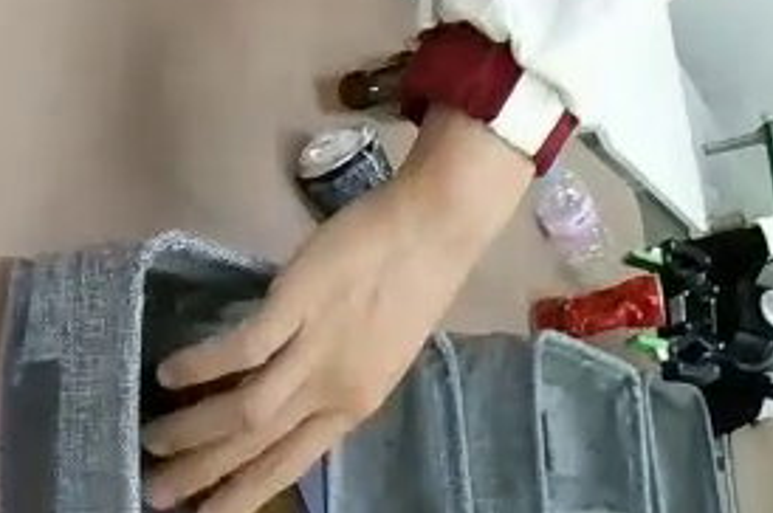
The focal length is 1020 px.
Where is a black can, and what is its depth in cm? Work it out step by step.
Position in the image: (359, 156)
Edge pixels: (302, 189), (378, 142)
Size in pixels = √((378 − 302)² + (189 − 142)²) = 89 px
True size ≈ 5.6 cm
Distance = focal length × true size / size in pixels = 1020 × 5.6 / 89 = 64.2 cm
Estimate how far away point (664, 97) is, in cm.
171.6
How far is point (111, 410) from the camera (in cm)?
36.4
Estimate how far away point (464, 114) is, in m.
0.440
